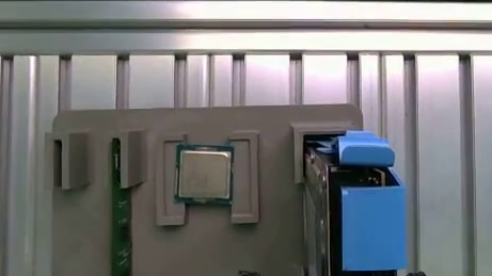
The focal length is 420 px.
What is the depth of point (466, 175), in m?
0.294
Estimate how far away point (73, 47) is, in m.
0.285
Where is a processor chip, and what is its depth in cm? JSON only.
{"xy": [205, 166], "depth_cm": 26.6}
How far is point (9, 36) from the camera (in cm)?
28.5
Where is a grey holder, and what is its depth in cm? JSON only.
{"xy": [191, 248], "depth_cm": 27.5}
